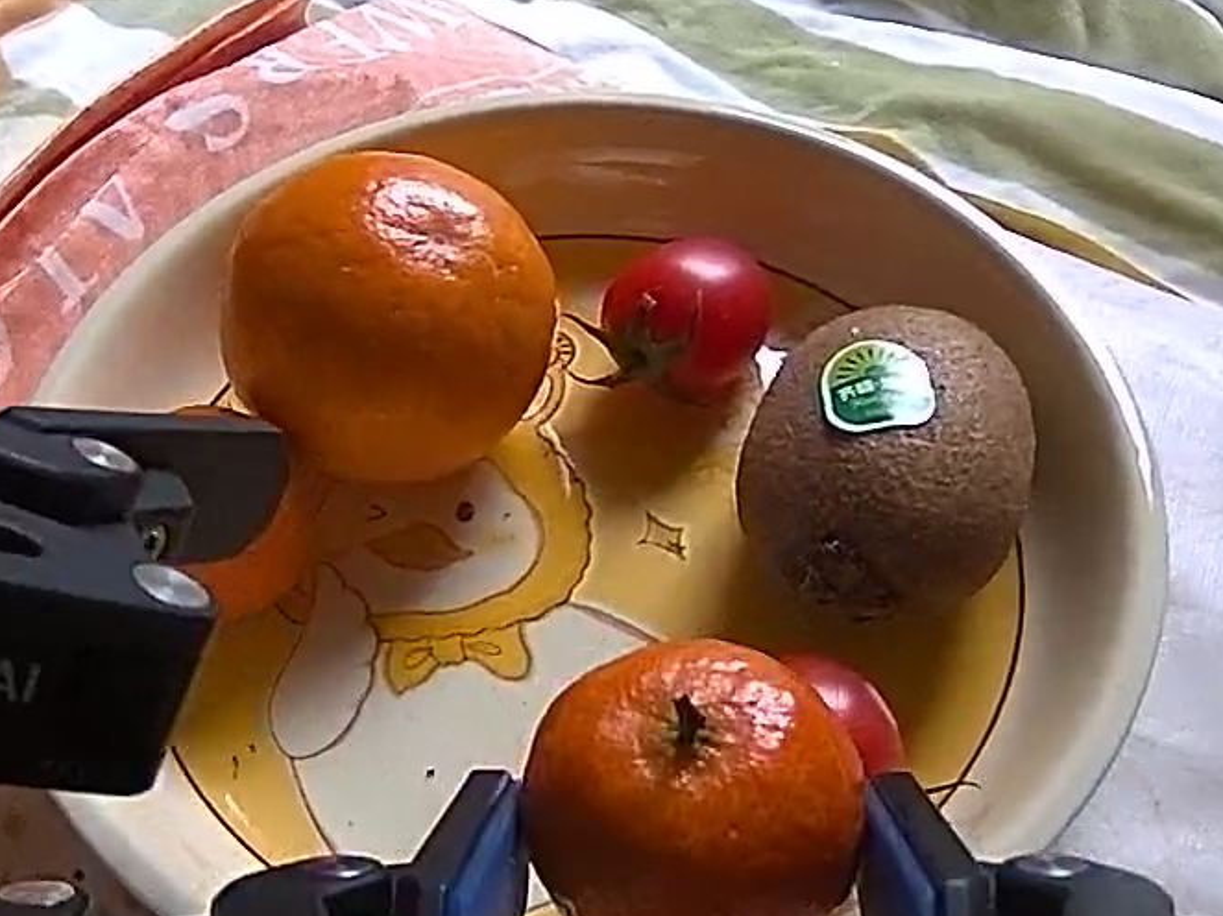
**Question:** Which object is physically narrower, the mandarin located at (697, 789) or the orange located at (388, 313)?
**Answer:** The mandarin.

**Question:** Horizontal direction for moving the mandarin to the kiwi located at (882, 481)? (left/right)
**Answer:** Right.

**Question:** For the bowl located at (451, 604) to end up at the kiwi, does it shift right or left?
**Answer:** Right.

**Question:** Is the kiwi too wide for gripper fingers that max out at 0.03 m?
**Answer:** Yes.

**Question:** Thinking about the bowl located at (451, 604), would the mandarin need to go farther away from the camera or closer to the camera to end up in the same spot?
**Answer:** Farther.

